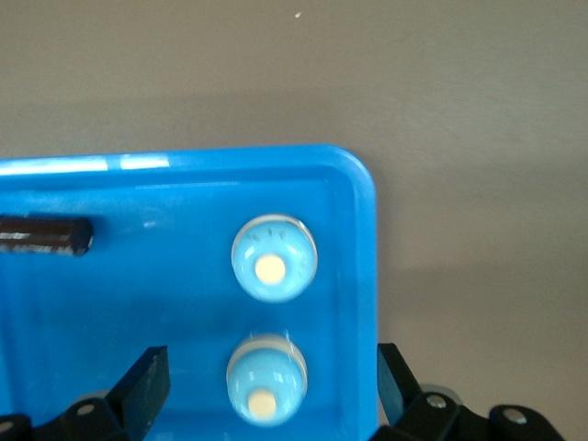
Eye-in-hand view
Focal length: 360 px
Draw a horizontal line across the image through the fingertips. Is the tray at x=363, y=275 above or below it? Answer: Above
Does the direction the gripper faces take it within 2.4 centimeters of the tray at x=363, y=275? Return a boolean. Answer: False
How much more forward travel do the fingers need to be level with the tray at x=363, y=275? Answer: 8.9 centimeters
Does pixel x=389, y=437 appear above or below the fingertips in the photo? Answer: Below
